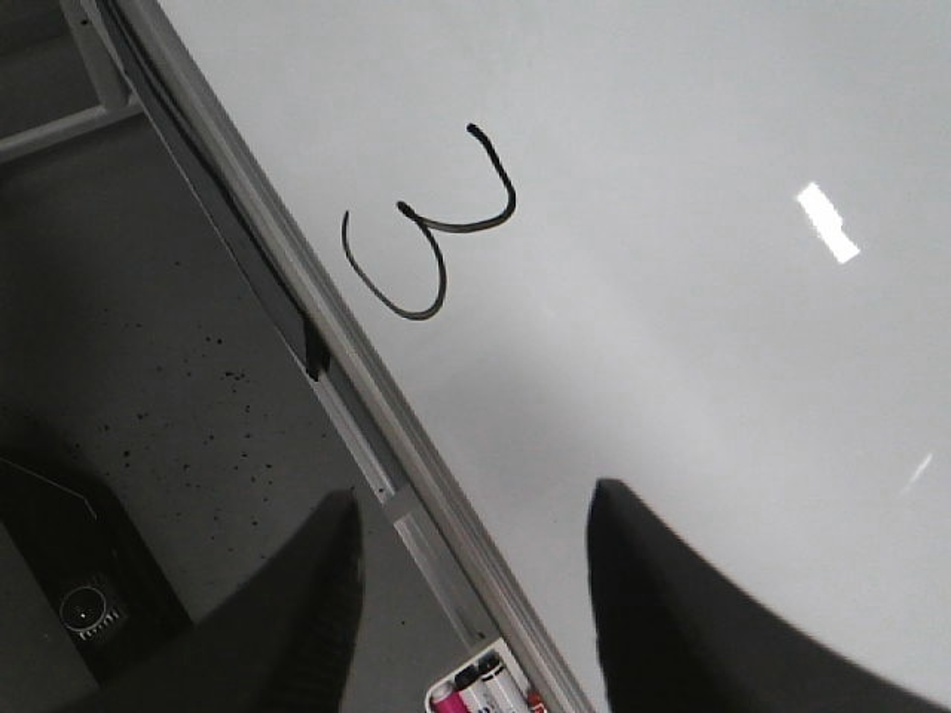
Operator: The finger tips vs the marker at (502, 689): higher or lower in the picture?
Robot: In the picture, the finger tips appear higher than the marker at (502, 689).
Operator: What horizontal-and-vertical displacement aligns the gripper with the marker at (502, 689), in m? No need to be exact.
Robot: Shift 0.02 metres right and 0.28 metres down.
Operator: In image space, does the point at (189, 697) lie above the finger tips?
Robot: No.
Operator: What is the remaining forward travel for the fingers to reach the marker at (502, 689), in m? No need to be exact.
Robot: 0.24 metres or so.
